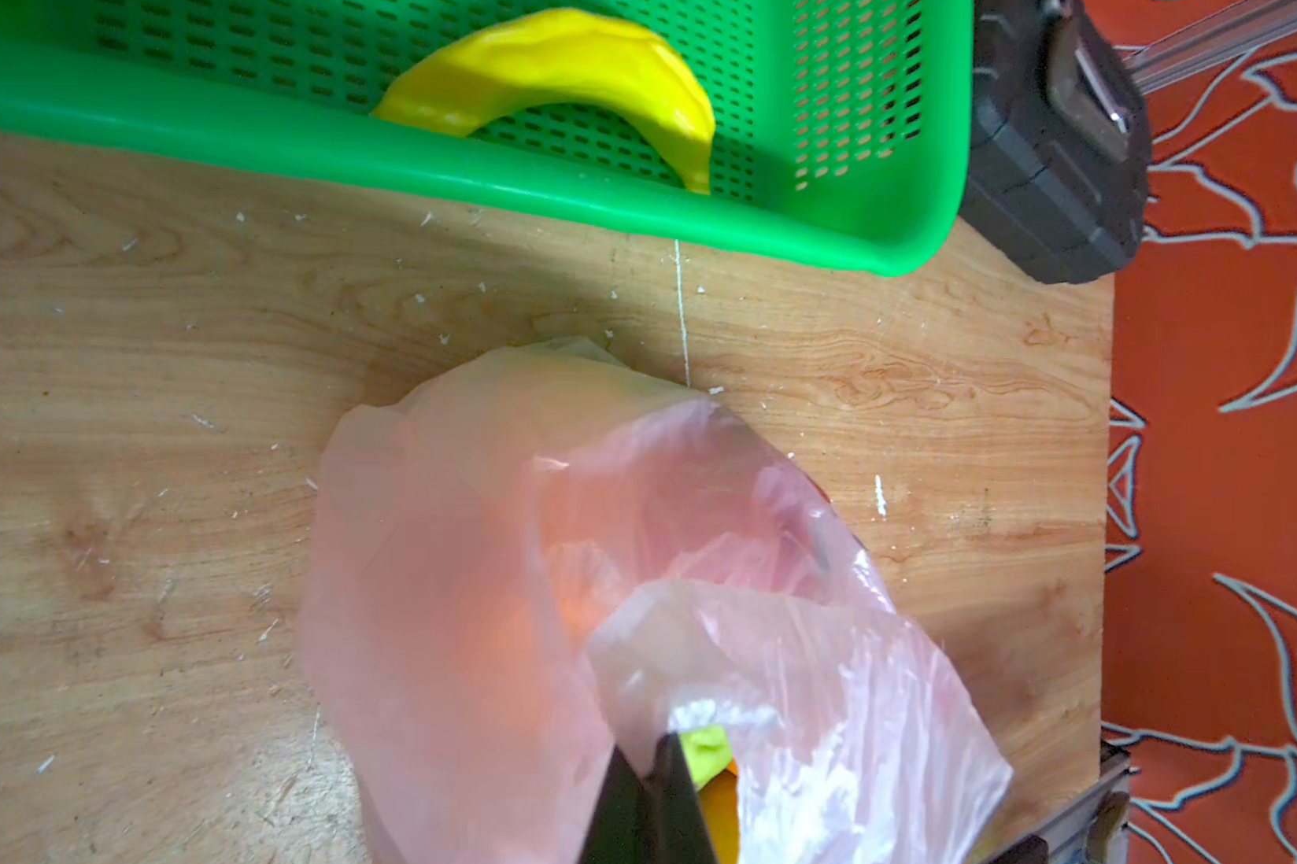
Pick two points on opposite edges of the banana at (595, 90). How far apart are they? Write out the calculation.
True size ≈ 12.6 cm
Edge pixels: (431, 53), (714, 118)
Apparent size = sqrt((714 - 431)^2 + (118 - 53)^2) = 290 px
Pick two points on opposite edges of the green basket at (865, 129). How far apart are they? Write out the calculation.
True size ≈ 31.4 cm
Edge pixels: (35, 134), (967, 134)
Apparent size = 967 - 35 = 932 px
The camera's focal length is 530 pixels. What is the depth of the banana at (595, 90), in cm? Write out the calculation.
Distance = focal length * true size / apparent size = 530 * 12.6 / 290 = 23.0 cm
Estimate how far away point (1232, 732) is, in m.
0.543
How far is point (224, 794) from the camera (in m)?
0.194
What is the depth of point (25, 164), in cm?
16.5
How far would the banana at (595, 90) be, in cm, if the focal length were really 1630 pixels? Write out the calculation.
Distance = focal length * true size / apparent size = 1630 * 12.6 / 290 = 70.8 cm
